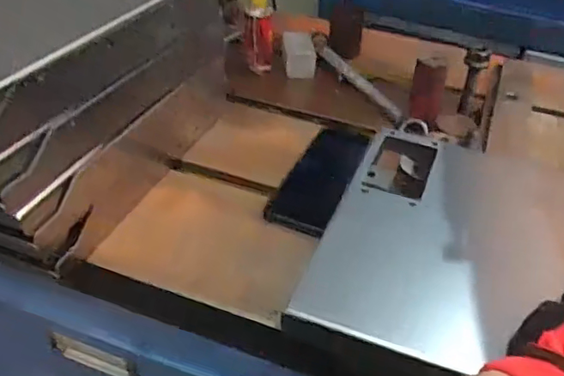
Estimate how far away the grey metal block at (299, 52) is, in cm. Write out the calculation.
Endpoints: (299, 31), (299, 78)
Physical span ~ 7.0 cm
Apparent span = 78 - 31 = 47 px
Focal length ~ 540 px
Depth = focal length * physical span / apparent span = 540 * 7.0 / 47 = 80.4 cm
